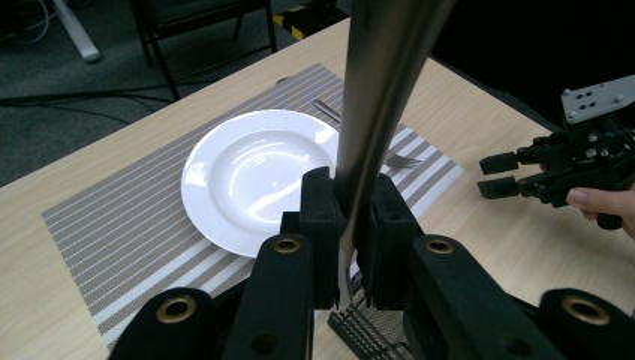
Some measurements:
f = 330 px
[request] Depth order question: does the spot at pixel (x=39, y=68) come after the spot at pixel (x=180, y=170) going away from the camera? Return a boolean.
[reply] true
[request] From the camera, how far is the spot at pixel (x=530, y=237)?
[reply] 40.0 cm
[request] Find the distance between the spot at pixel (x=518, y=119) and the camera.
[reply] 51.7 cm
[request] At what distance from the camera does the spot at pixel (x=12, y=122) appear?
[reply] 122.7 cm
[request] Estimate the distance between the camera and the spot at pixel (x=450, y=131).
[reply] 49.4 cm
